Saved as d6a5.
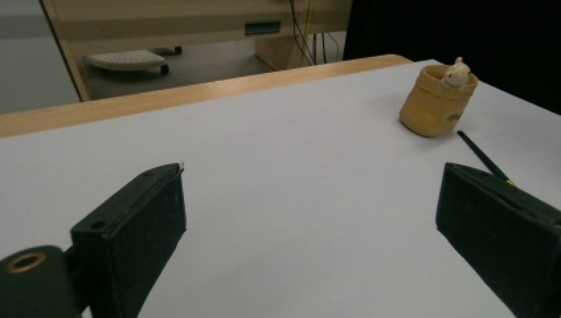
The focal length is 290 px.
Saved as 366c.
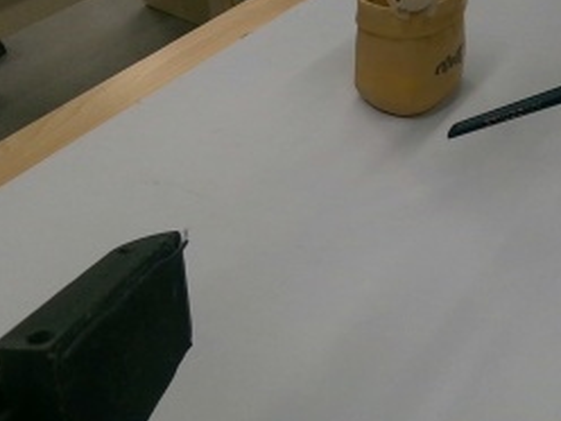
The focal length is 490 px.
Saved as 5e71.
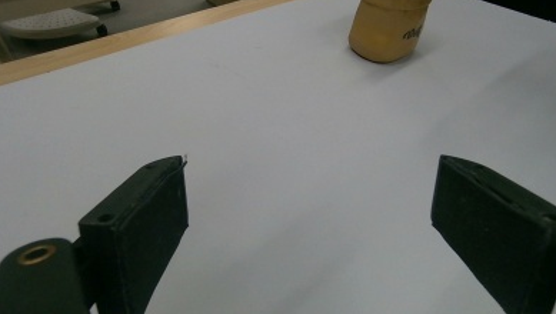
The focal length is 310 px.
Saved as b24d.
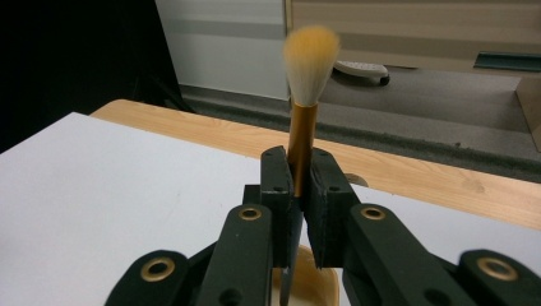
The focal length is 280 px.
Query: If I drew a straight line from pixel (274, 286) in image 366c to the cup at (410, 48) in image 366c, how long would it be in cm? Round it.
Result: 17
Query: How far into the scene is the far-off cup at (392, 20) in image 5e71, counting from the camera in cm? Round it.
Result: 32
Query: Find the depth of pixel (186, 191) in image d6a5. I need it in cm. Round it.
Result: 28
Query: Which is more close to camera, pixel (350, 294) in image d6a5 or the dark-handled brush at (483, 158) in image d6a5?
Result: pixel (350, 294) in image d6a5
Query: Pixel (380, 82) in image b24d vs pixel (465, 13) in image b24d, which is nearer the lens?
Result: pixel (465, 13) in image b24d
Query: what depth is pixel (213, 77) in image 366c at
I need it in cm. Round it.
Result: 43
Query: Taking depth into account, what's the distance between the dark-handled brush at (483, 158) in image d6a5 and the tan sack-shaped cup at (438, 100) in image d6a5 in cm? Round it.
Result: 10
